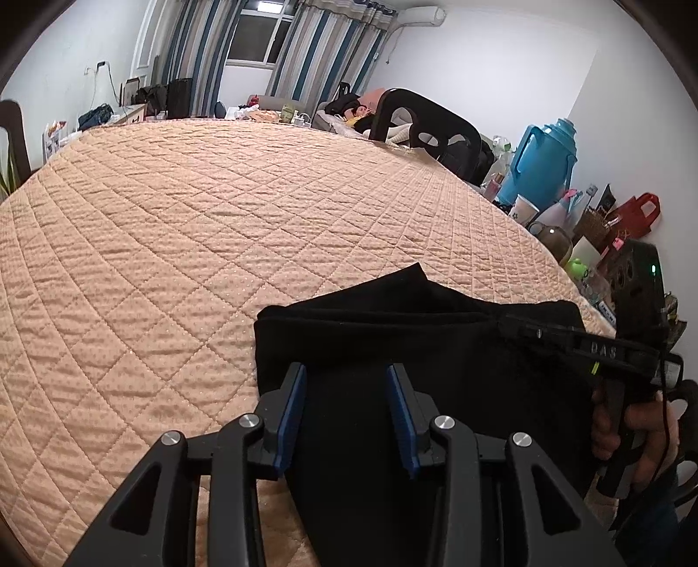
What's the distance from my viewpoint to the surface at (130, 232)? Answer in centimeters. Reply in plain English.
The depth is 15.4 centimetres.
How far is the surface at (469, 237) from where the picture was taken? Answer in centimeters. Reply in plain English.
Roughly 34.8 centimetres from the viewpoint.
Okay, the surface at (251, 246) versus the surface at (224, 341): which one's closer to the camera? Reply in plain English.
The surface at (224, 341), by the look of it.
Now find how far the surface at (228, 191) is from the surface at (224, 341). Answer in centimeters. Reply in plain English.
approx 16.8 centimetres
